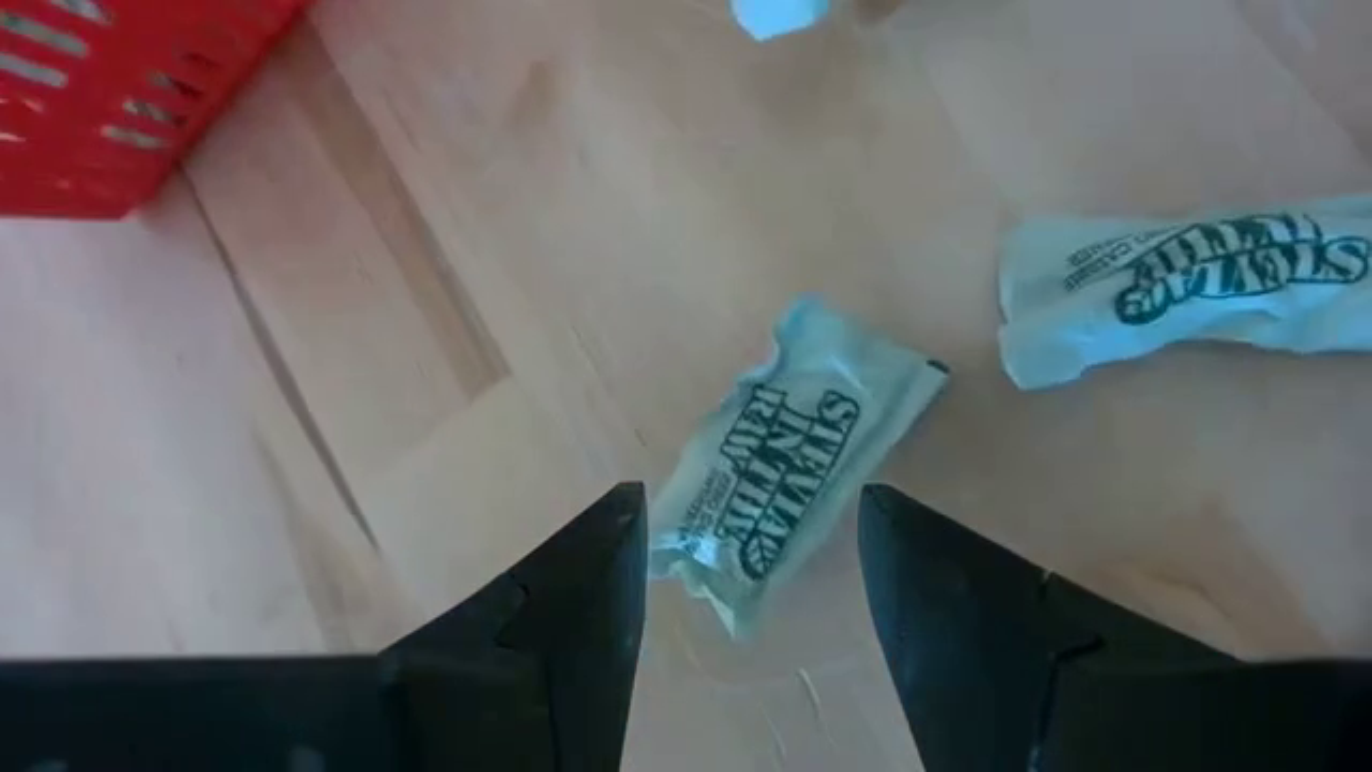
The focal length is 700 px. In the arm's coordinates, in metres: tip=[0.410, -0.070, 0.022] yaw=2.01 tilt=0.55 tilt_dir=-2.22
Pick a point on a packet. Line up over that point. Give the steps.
Packet: at (783, 453)
Where the gripper would land: (759, 514)
Offset right in the image ≈ 0.004 m
Offset up in the image ≈ 0.009 m
Image right, in the arm's axes = (cos(yaw), sin(yaw)) = (cos(2.01), sin(2.01)) = (-0.425, 0.905)
Image up, in the arm's axes = (-sin(yaw), cos(yaw)) = (-0.905, -0.425)
Move = offset right * image right + offset up * image up = 0.004 * (-0.425, 0.905) + 0.009 * (-0.905, -0.425) = (-0.010, 0.000) m
Goal = tip + move = (0.410, -0.070) + (-0.010, 0.000) = (0.400, -0.070) m
Length of the move = sqrt((-0.010)^2 + 0.000^2) = 0.010 m
Lined up before moving (within 0.02 m)? 0.010 < 0.02, so yes
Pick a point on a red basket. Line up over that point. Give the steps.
Red basket: at (125, 71)
Where the gripper would land: (759, 514)
Offset right in the image ≈ -0.112 m
Offset up in the image ≈ 0.080 m
Image right, in the arm's axes = (cos(yaw), sin(yaw)) = (cos(2.01), sin(2.01)) = (-0.425, 0.905)
Image up, in the arm's axes = (-sin(yaw), cos(yaw)) = (-0.905, -0.425)
Move = offset right * image right + offset up * image up = -0.112 * (-0.425, 0.905) + 0.080 * (-0.905, -0.425) = (-0.025, -0.135) m
Goal = tip + move = (0.410, -0.070) + (-0.025, -0.135) = (0.385, -0.205) m
Length of the move = sqrt((-0.025)^2 + (-0.135)^2) = 0.137 m
Lined up before moving (within 0.02 m)? 0.137 >= 0.02, so no
